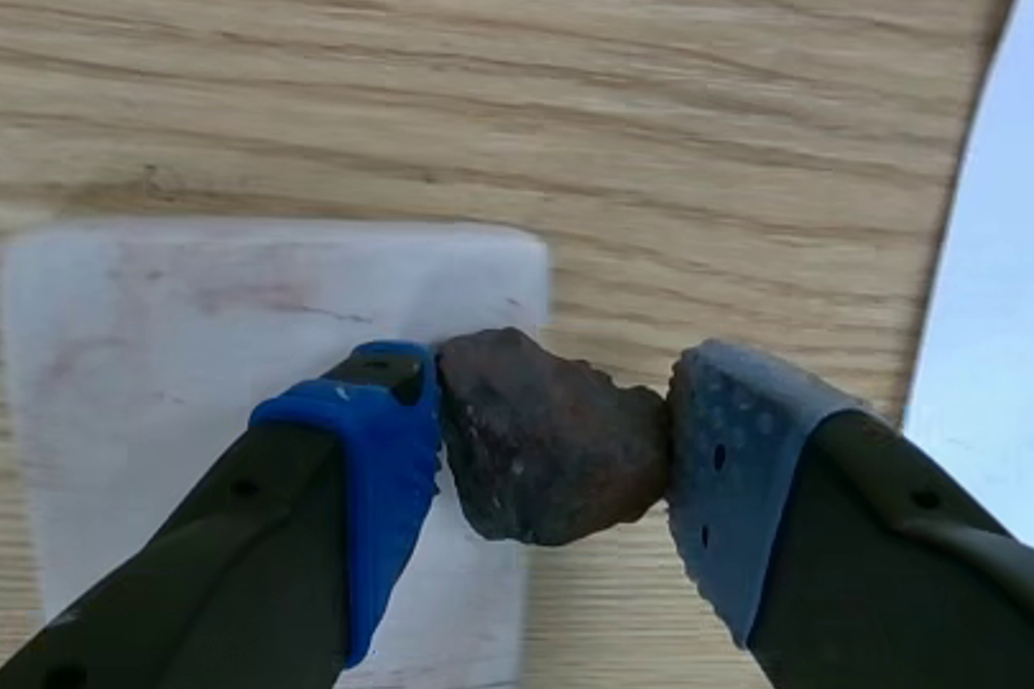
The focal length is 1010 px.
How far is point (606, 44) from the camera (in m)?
0.12
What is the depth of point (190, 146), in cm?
11.7
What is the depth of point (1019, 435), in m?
0.14
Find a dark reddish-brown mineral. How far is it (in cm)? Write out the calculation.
Position in the image: (560, 452)
Endpoints: (445, 437), (667, 437)
Size in pixels = 667 - 445 = 222 px
Physical size: about 2.9 cm
Depth = focal length * physical size / size in pixels = 1010 * 2.9 / 222 = 13.2 cm
